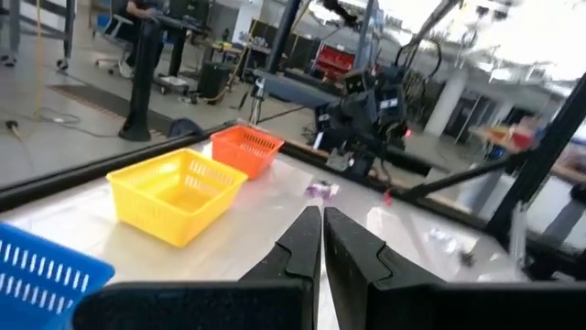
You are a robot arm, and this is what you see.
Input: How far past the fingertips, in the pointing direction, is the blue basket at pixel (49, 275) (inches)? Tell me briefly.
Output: Something like 3.1 inches.
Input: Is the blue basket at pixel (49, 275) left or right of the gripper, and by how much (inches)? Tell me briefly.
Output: Probably 7.6 inches to the left.
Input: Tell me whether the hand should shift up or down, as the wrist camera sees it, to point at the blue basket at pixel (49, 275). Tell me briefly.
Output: That's a move down.
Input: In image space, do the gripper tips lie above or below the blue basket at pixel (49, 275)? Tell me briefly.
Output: The gripper tips appear above the blue basket at pixel (49, 275) in the camera image.
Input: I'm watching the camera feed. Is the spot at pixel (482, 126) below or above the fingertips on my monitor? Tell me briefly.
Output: In the image, the spot at pixel (482, 126) is above the fingertips.
